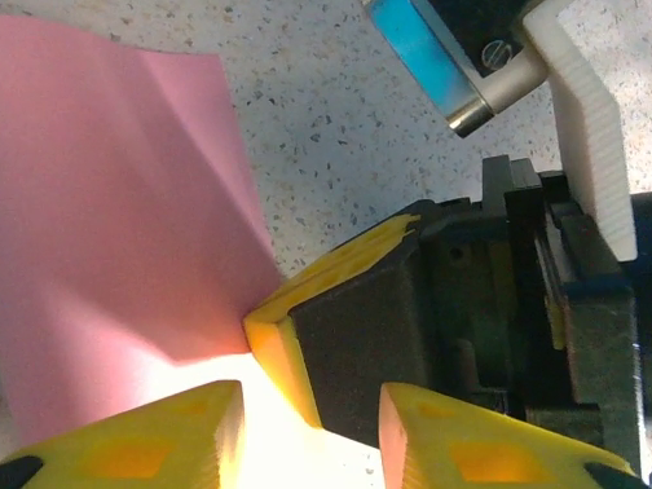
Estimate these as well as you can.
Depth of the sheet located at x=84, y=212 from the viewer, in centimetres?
14.2 centimetres.

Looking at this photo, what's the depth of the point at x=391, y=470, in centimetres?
8.6 centimetres.

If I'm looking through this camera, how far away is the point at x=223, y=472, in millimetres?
76 millimetres.

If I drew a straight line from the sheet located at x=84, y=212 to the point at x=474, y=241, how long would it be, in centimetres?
10.7 centimetres.

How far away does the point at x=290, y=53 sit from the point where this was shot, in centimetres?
18.5 centimetres.

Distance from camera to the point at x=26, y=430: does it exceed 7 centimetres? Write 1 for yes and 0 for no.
1

